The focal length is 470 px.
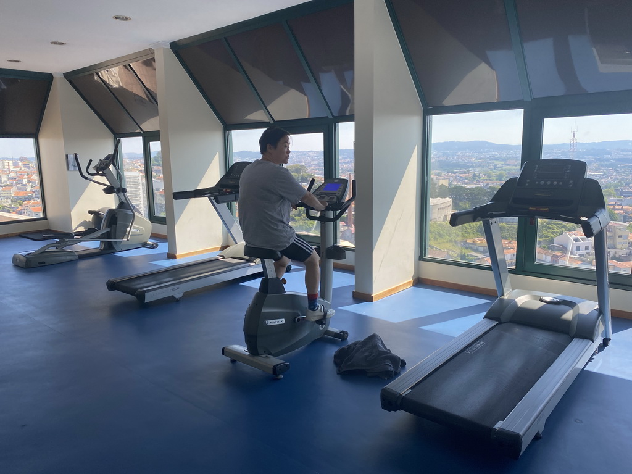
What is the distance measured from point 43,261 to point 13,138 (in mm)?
3989

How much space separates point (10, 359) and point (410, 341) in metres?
3.03

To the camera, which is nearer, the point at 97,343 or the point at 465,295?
the point at 97,343

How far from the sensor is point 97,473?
2246 mm

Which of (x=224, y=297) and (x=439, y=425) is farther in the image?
(x=224, y=297)

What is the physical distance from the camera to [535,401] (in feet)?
7.87

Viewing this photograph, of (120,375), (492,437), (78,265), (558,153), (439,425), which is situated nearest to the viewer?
(492,437)

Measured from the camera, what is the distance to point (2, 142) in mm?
9039

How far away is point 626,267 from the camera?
421 cm

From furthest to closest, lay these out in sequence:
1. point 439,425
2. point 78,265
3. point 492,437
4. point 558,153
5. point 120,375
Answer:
point 78,265, point 558,153, point 120,375, point 439,425, point 492,437

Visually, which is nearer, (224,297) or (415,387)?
(415,387)

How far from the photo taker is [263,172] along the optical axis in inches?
123

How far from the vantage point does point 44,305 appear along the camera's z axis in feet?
15.8

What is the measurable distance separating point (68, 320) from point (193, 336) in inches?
51.7

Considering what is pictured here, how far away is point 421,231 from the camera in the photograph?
17.8 ft

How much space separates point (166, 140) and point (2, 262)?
2984mm

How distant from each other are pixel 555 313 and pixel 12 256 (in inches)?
286

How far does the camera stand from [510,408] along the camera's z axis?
7.89 feet

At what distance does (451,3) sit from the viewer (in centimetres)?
414

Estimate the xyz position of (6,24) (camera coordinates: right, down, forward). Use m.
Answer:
(-3.54, -2.42, 5.41)

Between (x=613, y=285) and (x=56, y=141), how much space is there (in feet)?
29.8

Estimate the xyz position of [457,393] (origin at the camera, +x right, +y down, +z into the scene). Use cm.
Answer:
(76, 84, 255)

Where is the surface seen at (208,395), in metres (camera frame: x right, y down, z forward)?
(-0.67, 0.99, 2.96)
